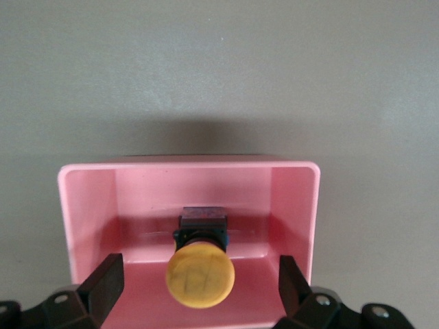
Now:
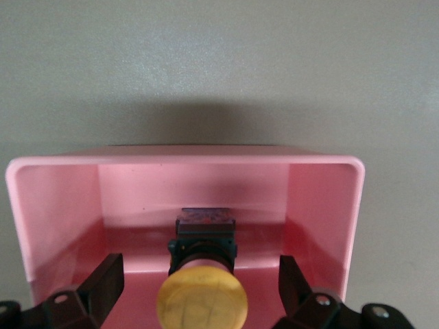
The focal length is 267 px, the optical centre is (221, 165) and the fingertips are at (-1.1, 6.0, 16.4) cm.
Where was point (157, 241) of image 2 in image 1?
[163, 234]
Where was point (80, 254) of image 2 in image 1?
[103, 243]
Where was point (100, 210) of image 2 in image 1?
[116, 208]
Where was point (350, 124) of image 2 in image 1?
[320, 136]
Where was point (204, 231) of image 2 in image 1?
[202, 223]
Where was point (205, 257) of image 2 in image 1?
[202, 240]
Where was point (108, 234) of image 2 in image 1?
[123, 228]
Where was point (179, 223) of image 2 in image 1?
[181, 218]
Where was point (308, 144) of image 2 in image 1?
[286, 154]
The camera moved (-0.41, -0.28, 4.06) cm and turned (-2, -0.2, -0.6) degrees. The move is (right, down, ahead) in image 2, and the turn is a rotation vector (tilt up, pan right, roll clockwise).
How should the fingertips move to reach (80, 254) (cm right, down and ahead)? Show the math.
Same point in image 1: (103, 243)
Lens distortion: small
Corrected for the turn = (103, 243) rotated by (2, 0.2, 0.6) degrees = (104, 232)
Parallax in x = 104 - 80 = 24 px
Pixels from centre = 104 - 221 = -117 px
Depth = (focal length * move right - pixels from centre * move ahead) / parallax = (267 * (-0.41) - (-117) * 4.06) / 24 = (-109.47 - (-475.02)) / 24 = 365.55 / 24 = 15.2 cm
Right of the camera = (x - centre x) * depth / focal length = (80 - 221) * 15.2 / 267 = -8.0 cm
Down from the camera = (y - centre y) * depth / focal length = (254 - 165) * 15.2 / 267 = 5.1 cm
From the fingertips = (right, down, depth) - fingertips = (-8.0, 5.1, 15.2) - (-1.1, 6.0, 16.4) = (-6.9, -0.9, -1.2) cm
Between the fingers? no
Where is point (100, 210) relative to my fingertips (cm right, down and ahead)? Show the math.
Same point in image 1: (116, 208)
Lens distortion: small
Corrected for the turn = (116, 208) rotated by (2, 0.2, 0.6) degrees = (117, 197)
Parallax in x = 117 - 100 = 17 px
Pixels from centre = 117 - 221 = -104 px
Depth = (focal length * move right - pixels from centre * move ahead) / parallax = (267 * (-0.41) - (-104) * 4.06) / 17 = (-109.47 - (-422.24)) / 17 = 312.77 / 17 = 18.4 cm
Right of the camera = (x - centre x) * depth / focal length = (100 - 221) * 18.4 / 267 = -8.3 cm
Down from the camera = (y - centre y) * depth / focal length = (210 - 165) * 18.4 / 267 = 3.1 cm
From the fingertips = (right, down, depth) - fingertips = (-8.3, 3.1, 18.4) - (-1.1, 6.0, 16.4) = (-7.2, -2.9, 2.0) cm
Between the fingers? no
